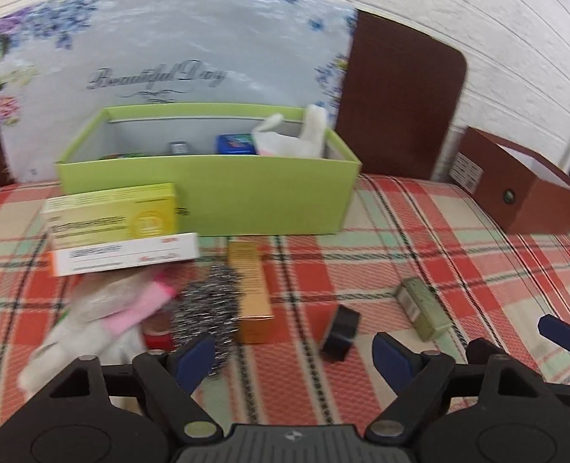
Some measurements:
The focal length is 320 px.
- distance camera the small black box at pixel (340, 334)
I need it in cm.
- 21.3 centimetres
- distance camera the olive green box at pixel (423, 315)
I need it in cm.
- 25.3 centimetres
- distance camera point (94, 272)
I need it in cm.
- 20.5 centimetres
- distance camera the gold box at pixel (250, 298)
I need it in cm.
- 22.4 centimetres
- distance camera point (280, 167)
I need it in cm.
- 27.4 centimetres
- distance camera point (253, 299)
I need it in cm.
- 22.3 centimetres
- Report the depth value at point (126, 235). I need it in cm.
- 25.2 centimetres
